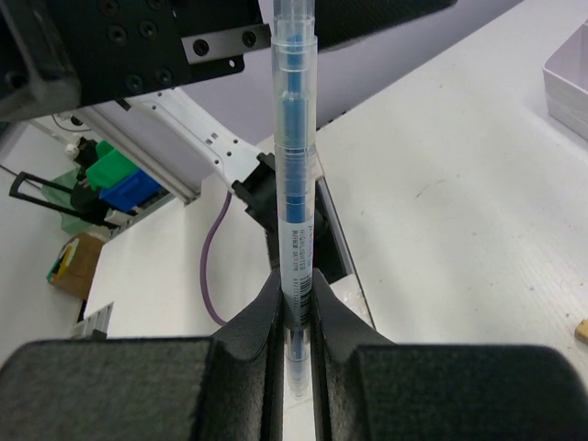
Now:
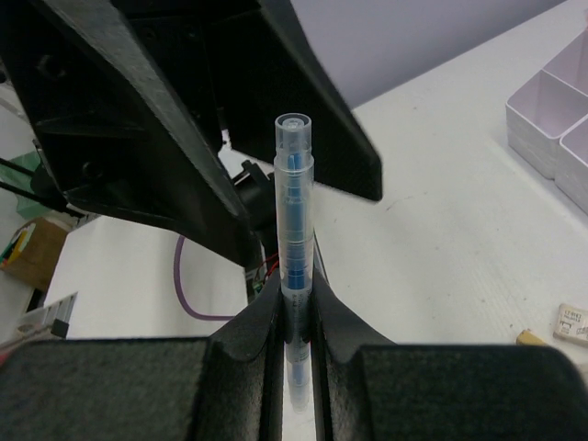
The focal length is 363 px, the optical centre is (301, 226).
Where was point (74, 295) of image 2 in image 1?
[111, 305]
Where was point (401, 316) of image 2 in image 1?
[440, 310]
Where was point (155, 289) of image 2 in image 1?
[186, 295]
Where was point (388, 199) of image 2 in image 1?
[418, 185]
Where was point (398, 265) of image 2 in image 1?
[432, 254]
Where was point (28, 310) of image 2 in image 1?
[77, 321]
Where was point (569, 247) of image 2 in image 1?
out of view
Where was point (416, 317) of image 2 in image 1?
[456, 310]
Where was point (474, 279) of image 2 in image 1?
[520, 265]
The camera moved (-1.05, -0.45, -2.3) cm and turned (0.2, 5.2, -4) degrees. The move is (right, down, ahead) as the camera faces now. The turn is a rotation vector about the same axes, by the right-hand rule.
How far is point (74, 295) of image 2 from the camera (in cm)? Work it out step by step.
Same point in image 1: (111, 305)
Lens distortion: small
With the camera's turn undone = (111, 305) rotated by (-0.2, -5.2, 4) degrees = (61, 295)
Shift in x = 61 - 74 = -13 px
Pixels from centre = 61 - 301 = -240 px
Depth = (focal length · move right - pixels from centre · move ahead) / shift = (363 · (-1.05) - (-240) · (-2.3)) / (-13) = (-381.15 - 552) / (-13) = -933.15 / (-13) = 71.8 cm
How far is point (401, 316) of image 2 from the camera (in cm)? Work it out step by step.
Same point in image 1: (440, 310)
Lens distortion: small
With the camera's turn undone = (440, 310) rotated by (-0.2, -5.2, 4) degrees = (398, 317)
Shift in x = 398 - 401 = -3 px, too small to triangulate
Estimated depth ≈ 42.2 cm
